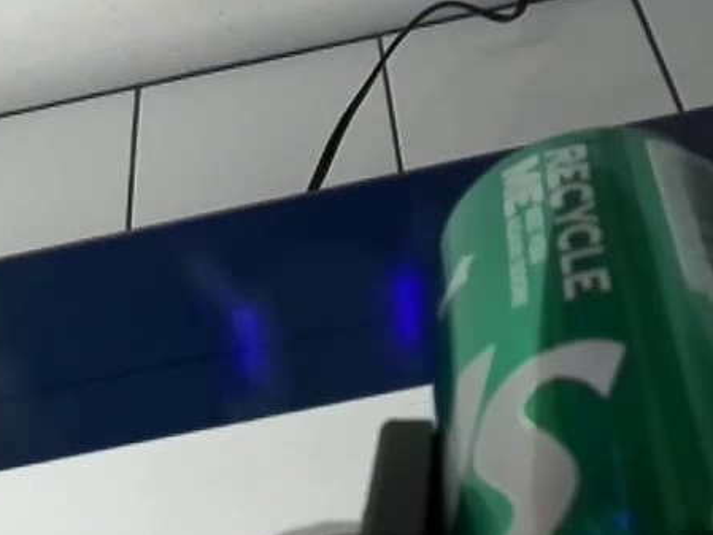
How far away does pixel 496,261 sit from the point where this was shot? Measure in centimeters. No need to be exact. 16 cm.
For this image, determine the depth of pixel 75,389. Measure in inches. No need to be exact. 11 in.
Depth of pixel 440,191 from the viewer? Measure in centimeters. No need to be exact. 30 cm.
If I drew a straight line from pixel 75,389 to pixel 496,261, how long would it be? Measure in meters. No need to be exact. 0.15 m.
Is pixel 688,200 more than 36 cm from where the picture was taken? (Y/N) N.
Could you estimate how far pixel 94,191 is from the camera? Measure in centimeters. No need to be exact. 90 cm.
